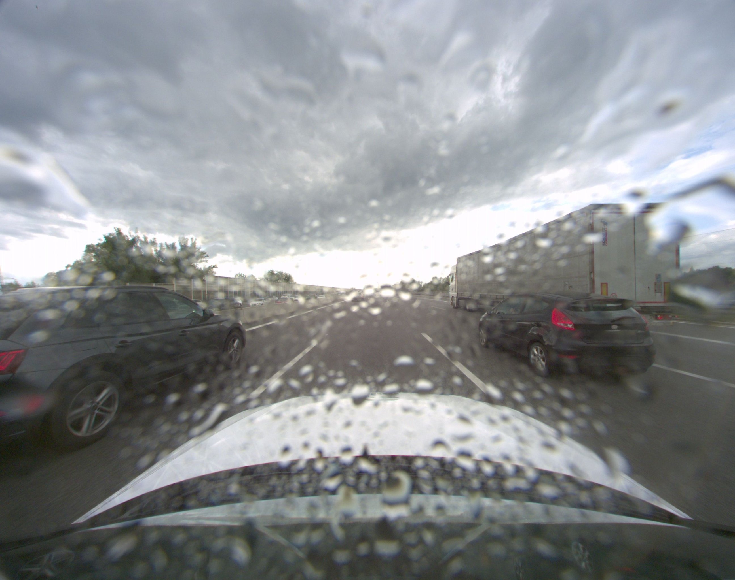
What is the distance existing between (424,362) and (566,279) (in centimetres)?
663

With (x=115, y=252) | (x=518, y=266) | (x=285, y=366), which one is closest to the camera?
(x=285, y=366)

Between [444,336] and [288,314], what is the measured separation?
44.3 ft

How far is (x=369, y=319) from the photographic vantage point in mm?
15281

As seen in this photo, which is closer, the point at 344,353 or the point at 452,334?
the point at 344,353

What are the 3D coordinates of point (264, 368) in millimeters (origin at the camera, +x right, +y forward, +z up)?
(-2219, 5638, -1633)

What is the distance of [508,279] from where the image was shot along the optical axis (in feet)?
44.1

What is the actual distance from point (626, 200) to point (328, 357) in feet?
28.5

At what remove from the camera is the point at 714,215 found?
700 cm

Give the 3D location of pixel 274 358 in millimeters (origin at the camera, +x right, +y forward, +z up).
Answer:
(-2350, 6579, -1648)

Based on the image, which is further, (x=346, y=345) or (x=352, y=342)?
(x=352, y=342)

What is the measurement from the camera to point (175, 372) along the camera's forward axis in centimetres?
402

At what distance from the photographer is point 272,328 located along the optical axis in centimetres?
1244

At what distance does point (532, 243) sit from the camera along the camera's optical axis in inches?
449

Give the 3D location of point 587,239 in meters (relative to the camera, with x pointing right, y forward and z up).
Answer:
(6.51, 8.35, 1.48)

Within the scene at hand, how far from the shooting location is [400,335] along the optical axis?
377 inches

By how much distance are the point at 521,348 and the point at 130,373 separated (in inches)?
242

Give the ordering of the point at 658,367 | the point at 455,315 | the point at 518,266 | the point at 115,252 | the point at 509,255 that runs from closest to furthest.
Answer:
the point at 658,367 → the point at 518,266 → the point at 509,255 → the point at 455,315 → the point at 115,252

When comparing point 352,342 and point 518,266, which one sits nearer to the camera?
point 352,342

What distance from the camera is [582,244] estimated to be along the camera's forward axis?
8599 millimetres

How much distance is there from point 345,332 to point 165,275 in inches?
3210

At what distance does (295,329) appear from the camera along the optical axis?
38.6ft

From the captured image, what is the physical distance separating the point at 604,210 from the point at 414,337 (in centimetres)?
655
